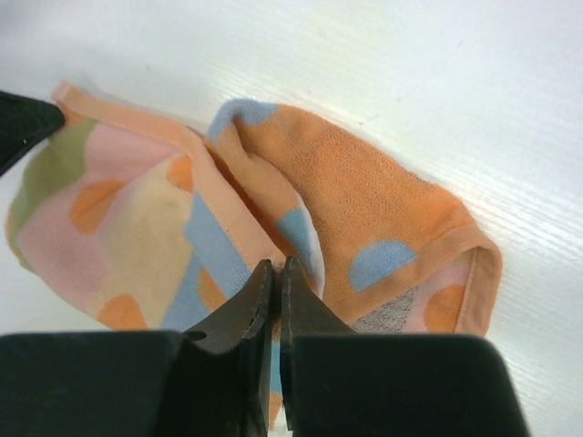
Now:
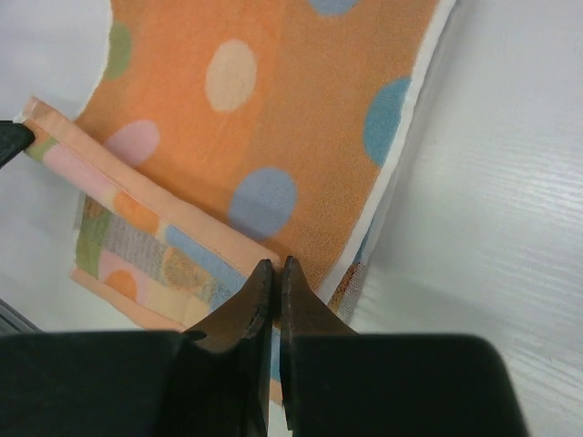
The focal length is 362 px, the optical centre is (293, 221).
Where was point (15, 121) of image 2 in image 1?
moved
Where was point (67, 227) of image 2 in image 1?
hidden
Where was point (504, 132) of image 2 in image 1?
out of view
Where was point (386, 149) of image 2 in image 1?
hidden
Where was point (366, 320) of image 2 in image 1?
out of view
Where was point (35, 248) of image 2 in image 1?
hidden
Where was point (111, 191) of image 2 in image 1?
hidden
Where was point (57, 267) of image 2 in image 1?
hidden
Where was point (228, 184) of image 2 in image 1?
hidden
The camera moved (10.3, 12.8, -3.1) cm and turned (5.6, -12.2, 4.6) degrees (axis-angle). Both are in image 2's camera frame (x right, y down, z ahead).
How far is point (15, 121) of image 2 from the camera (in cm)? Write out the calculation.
In image 1: it moved, so can't triangulate
Depth ≈ 23.7 cm
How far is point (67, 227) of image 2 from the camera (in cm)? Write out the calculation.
In image 1: hidden, so can't triangulate
Depth ≈ 32.2 cm
